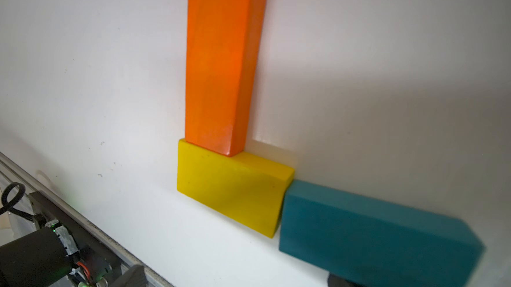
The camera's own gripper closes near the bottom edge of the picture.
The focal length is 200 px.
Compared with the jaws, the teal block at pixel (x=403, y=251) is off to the right.
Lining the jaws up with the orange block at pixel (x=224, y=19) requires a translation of 4 mm left and 102 mm up.
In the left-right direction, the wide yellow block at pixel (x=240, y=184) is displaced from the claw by 3 mm right.
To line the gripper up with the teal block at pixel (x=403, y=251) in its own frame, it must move 34 mm up.
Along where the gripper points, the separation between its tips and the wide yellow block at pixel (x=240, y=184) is 17 mm.
